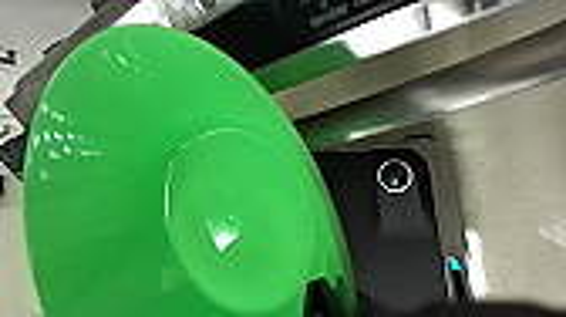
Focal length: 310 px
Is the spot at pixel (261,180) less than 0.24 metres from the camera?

yes

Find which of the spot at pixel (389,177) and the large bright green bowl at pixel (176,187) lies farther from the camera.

the spot at pixel (389,177)

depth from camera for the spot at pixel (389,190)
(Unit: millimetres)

510 millimetres

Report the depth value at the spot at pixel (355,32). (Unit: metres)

0.224 metres

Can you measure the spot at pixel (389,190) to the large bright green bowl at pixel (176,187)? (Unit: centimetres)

39.9 centimetres

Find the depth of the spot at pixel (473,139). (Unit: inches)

26.9 inches

